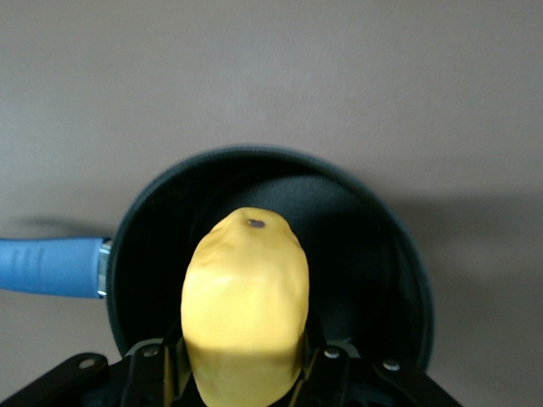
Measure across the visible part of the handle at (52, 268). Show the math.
Actual span ≈ 3.4 cm
Edges: (52, 239), (52, 294)
Span in the image = 294 - 239 = 55 px
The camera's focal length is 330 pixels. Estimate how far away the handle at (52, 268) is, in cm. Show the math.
Distance = focal length × actual span / span in the image = 330 × 3.4 / 55 = 20.4 cm
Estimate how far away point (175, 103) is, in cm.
24.7
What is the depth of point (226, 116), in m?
0.239
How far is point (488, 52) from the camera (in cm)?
19.8
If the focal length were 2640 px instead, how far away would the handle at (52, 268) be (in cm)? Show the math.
Distance = focal length × actual span / span in the image = 2640 × 3.4 / 55 = 163.2 cm
